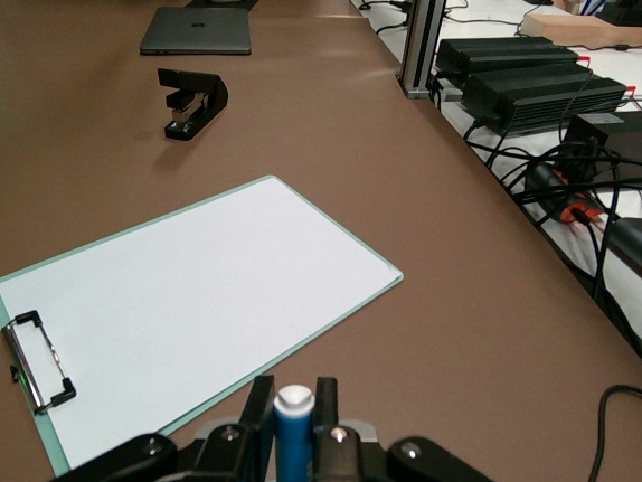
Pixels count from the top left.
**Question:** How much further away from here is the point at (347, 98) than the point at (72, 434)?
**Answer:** around 17.5 inches

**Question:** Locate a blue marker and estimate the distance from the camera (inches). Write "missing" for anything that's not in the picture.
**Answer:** (292, 447), 5.9 inches

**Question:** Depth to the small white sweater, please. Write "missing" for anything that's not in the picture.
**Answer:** missing

